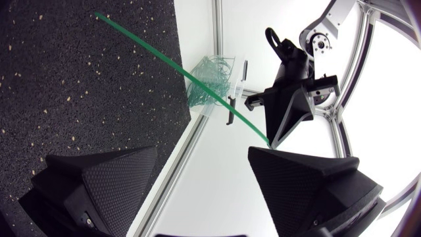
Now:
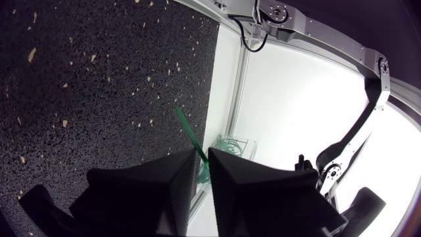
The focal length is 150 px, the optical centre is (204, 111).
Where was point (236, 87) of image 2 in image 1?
[214, 11]
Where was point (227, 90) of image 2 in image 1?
[202, 11]
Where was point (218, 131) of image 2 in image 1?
[205, 52]
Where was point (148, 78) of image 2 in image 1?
out of view
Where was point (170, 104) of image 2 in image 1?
[125, 4]
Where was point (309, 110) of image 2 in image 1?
[296, 24]
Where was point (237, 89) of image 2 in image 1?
[215, 13]
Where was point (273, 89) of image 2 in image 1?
[252, 7]
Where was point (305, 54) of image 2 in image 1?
out of view
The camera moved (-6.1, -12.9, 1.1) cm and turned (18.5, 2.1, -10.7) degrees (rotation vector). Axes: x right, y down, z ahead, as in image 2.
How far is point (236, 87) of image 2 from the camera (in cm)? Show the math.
Match in image 1: (214, 11)
Lens distortion: too large to triangulate
Estimated depth: about 69.0 cm
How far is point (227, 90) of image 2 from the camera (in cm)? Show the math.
Match in image 1: (202, 11)
Lens distortion: too large to triangulate
Estimated depth: about 58.1 cm
